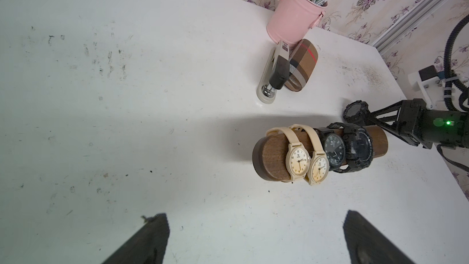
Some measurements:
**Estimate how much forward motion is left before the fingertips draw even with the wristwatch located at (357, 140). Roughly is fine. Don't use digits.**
Sixteen centimetres

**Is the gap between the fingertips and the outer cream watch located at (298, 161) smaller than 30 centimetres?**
Yes

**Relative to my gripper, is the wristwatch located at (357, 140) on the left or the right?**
Right

